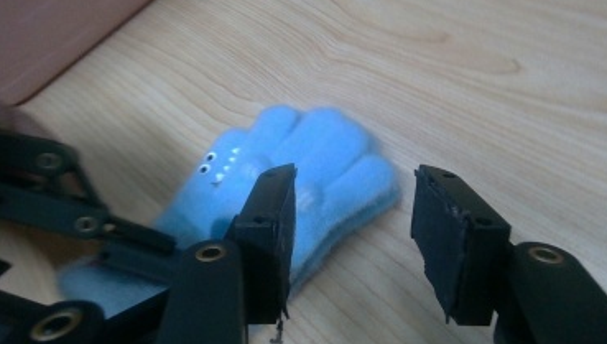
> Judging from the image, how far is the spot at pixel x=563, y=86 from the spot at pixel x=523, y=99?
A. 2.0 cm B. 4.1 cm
A
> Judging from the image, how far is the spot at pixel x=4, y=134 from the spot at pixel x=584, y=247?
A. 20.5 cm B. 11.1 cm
A
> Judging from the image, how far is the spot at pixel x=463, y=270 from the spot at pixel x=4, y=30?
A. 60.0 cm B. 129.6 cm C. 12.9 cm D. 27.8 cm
D
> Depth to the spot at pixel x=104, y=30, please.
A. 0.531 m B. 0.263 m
B
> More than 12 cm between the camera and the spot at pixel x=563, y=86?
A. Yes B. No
A
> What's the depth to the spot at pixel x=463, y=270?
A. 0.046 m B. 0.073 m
B
